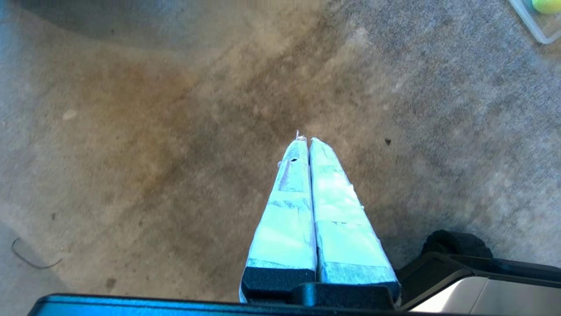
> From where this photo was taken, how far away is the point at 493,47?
Estimated at 0.558 m.
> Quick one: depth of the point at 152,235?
0.567 m, roughly.
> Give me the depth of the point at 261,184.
Approximately 0.565 m.
